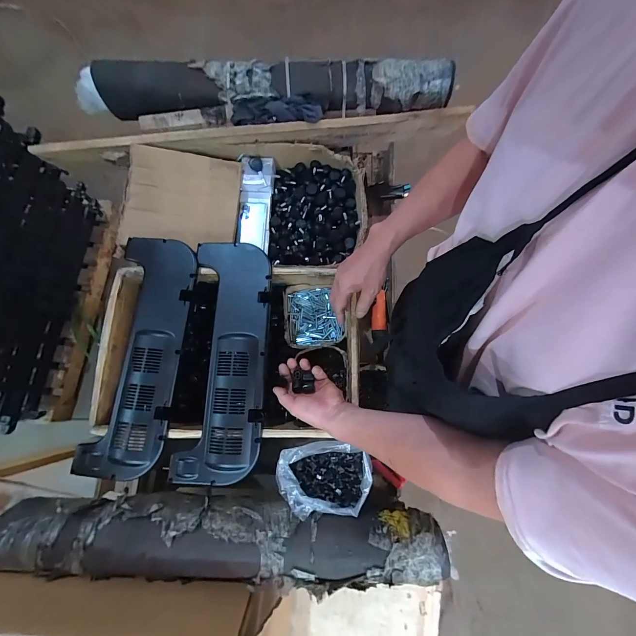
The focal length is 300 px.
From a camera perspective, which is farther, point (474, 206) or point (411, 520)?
point (411, 520)

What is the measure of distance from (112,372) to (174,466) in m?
0.233

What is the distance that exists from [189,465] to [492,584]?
1514 mm

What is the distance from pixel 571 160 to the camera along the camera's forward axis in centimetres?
23.0

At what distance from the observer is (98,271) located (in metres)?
1.462

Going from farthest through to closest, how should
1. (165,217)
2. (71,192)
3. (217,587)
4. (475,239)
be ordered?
1. (71,192)
2. (165,217)
3. (217,587)
4. (475,239)

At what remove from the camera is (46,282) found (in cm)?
123.7

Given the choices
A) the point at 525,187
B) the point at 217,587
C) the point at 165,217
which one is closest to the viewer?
the point at 525,187

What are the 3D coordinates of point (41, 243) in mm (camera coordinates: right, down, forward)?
(-1412, -380, 1498)

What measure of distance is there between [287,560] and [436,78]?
1092 mm

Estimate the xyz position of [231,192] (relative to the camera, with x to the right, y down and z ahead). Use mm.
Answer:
(-222, -324, 761)

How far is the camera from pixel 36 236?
146.4cm

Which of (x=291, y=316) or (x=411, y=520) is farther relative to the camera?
(x=291, y=316)

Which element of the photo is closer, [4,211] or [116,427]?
[116,427]

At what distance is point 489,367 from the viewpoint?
0.320 m

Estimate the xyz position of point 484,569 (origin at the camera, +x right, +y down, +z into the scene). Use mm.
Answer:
(727, 1097, 1309)

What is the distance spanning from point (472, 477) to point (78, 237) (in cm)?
196.2

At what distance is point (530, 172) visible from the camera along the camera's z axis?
256 mm

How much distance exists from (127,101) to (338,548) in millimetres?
1156

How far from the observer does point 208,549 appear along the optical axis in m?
0.517

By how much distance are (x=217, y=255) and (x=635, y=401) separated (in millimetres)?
646

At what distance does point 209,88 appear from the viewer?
29.53 inches

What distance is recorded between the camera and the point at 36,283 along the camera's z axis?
3.778 ft
